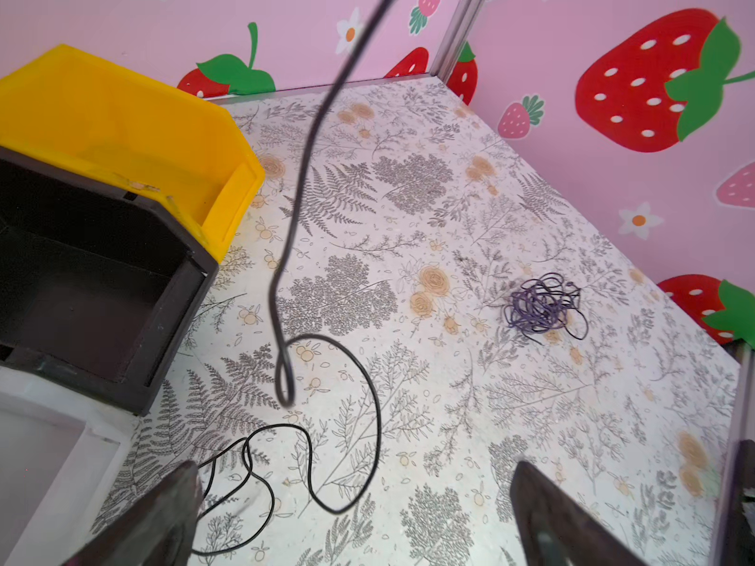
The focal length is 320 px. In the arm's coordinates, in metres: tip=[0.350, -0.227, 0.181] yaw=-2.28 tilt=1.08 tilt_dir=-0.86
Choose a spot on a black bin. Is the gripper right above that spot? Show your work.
Black bin: pixel (64, 276)
Where the gripper would land: (293, 507)
Offset right in the image ≈ -0.198 m
Offset up in the image ≈ 0.148 m
Image right, in the arm's axes = (cos(yaw), sin(yaw)) = (cos(-2.28), sin(-2.28)) = (-0.651, -0.759)
Image up, in the arm's axes = (-sin(yaw), cos(yaw)) = (0.759, -0.651)
Move = offset right × image right + offset up × image up = -0.198 × (-0.651, -0.759) + 0.148 × (0.759, -0.651) = (0.241, 0.054) m
New position = tip + move = (0.350, -0.227) + (0.241, 0.054) = (0.591, -0.173) m
Distance to move = √(0.241² + 0.054²) = 0.247 m
Lined up (within 0.02 m)? 0.247 ≥ 0.02, so no
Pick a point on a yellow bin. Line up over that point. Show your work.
Yellow bin: pixel (74, 111)
Where the gripper would land: (293, 507)
Offset right in the image ≈ -0.230 m
Offset up in the image ≈ 0.282 m
Image right, in the arm's axes = (cos(yaw), sin(yaw)) = (cos(-2.28), sin(-2.28)) = (-0.651, -0.759)
Image up, in the arm's axes = (-sin(yaw), cos(yaw)) = (0.759, -0.651)
Move = offset right × image right + offset up × image up = -0.230 × (-0.651, -0.759) + 0.282 × (0.759, -0.651) = (0.364, -0.009) m
New position = tip + move = (0.350, -0.227) + (0.364, -0.009) = (0.714, -0.236) m
Distance to move = √(0.364² + (-0.009)²) = 0.364 m
Lined up before moving (within 0.02 m)? 0.364 ≥ 0.02, so no
